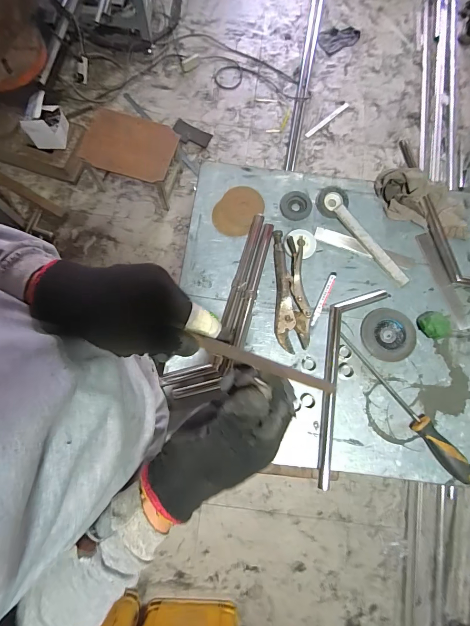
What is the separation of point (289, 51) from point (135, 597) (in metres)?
2.856

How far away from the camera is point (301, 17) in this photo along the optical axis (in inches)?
79.24

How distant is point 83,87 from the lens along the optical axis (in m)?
1.782

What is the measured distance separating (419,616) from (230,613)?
73.8cm

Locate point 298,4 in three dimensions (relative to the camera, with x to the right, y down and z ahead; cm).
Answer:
(40.5, -196.2, 205.3)

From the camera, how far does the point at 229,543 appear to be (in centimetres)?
125.8

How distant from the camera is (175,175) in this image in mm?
1635

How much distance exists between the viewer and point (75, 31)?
172.4cm

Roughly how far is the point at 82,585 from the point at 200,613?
124.0cm

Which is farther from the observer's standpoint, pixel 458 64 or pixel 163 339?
pixel 458 64

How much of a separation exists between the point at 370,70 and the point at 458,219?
5.931 ft

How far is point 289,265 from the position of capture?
0.601 m

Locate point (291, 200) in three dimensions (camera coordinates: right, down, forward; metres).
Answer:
(0.110, -0.220, 0.627)

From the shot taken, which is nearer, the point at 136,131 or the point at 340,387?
the point at 340,387

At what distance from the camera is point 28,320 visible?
27.8cm

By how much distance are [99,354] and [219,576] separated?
135.9cm

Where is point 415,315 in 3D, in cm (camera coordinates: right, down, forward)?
(33.3, 0.5, 59.0)

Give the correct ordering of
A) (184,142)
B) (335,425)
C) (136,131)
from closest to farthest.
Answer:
(335,425), (136,131), (184,142)

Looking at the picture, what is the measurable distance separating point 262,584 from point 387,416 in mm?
1145

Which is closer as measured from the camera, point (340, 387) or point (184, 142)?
point (340, 387)

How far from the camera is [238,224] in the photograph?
2.037 ft

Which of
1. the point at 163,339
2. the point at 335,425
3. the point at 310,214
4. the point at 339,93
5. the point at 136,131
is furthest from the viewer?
the point at 339,93

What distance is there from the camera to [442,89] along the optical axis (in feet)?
6.358
